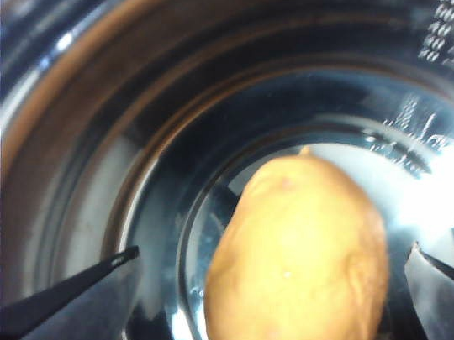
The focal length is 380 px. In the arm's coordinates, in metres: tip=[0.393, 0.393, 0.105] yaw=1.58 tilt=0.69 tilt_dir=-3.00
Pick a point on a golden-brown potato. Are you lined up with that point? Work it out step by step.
Golden-brown potato: pixel (295, 236)
Going straight down, the gripper lands at: (275, 256)
Error right in the image ~ 0.009 m
Error up in the image ~ 0.003 m
Image right, in the arm's axes = (cos(yaw), sin(yaw)) = (cos(1.58), sin(1.58)) = (-0.009, 1.000)
Image up, in the arm's axes = (-sin(yaw), cos(yaw)) = (-1.000, -0.009)
Move = error right * image right + error up * image up = 0.009 * (-0.009, 1.000) + 0.003 * (-1.000, -0.009) = (-0.003, 0.009) m
Target = tip + move = (0.393, 0.393) + (-0.003, 0.009) = (0.390, 0.402) m
Distance to move = sqrt((-0.003)**2 + 0.009**2) = 0.009 m
Lined up (within 0.02 m)? 0.009 < 0.02, so yes
